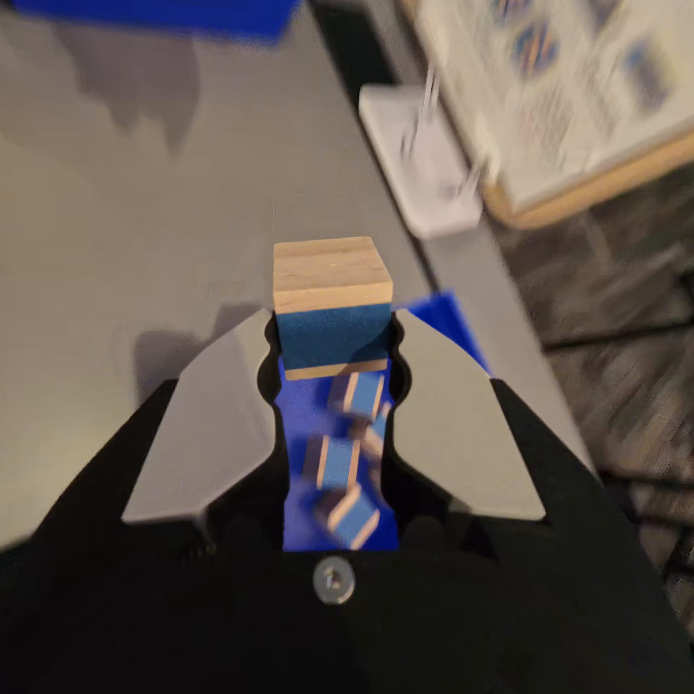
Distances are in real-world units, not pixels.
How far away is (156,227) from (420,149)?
389 millimetres

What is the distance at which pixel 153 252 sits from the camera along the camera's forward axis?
31.7cm

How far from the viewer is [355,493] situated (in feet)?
1.072

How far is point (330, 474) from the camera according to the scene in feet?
1.049

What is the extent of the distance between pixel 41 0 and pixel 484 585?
19.56 inches

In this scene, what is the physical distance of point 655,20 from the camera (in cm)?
28.4

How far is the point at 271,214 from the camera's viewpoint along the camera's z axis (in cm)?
38.5

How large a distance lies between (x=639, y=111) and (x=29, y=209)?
0.517 meters

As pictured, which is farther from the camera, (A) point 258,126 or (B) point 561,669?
(A) point 258,126

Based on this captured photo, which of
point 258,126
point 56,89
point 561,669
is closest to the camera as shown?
point 561,669

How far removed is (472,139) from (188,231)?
30.3 centimetres

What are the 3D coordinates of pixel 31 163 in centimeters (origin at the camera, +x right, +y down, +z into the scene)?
(-26.3, -15.3, 28.1)

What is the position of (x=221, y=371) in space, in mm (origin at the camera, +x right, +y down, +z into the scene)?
(-34, 6, 96)

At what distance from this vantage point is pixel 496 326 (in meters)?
0.538

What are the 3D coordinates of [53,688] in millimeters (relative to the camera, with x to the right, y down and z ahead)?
(-34, 39, 42)

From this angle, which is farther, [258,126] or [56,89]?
[258,126]

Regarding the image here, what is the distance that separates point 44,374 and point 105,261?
102mm

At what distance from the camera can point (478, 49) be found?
35.1 centimetres

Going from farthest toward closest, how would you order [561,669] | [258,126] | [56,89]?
[258,126] > [56,89] > [561,669]

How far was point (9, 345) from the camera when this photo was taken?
25.6cm

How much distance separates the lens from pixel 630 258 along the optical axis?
260.5cm

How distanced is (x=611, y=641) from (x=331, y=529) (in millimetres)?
293
